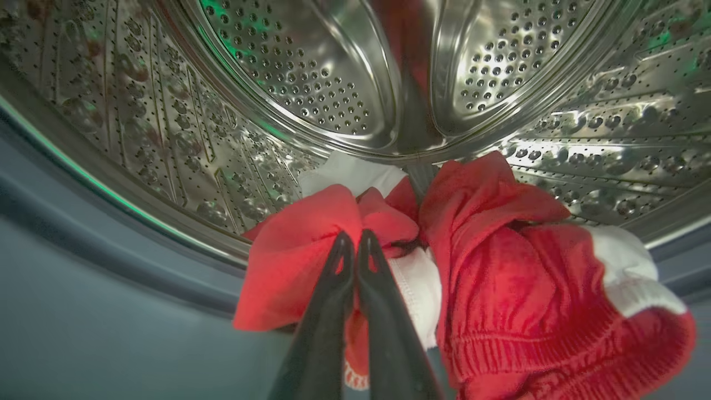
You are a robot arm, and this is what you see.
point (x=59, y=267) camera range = 11.1 cm
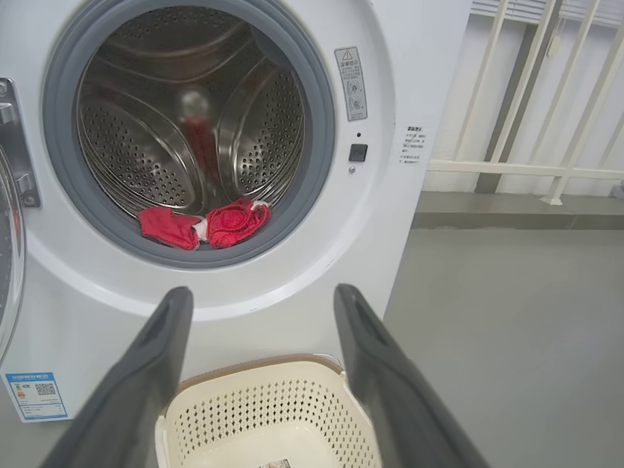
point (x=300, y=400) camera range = 60.6 cm
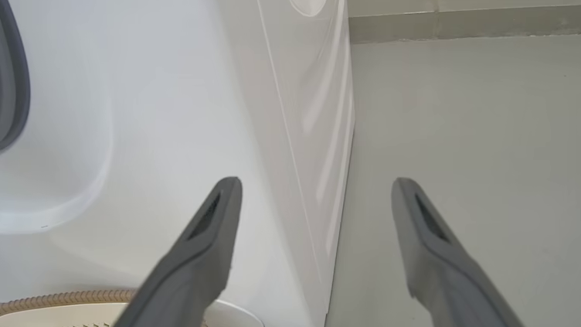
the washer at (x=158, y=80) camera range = 18.8 cm
